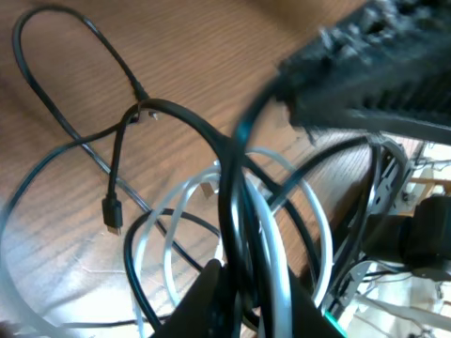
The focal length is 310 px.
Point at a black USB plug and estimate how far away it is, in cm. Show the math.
Location: (111, 205)
Endpoints: (111, 194), (111, 232)
Span in the image = 232 - 194 = 38 px
Real span ≈ 3.1 cm
Distance from the camera = focal length * real span / span in the image = 310 * 3.1 / 38 = 25.3 cm
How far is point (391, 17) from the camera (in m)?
0.076
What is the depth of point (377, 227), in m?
0.393
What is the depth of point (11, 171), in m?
0.210
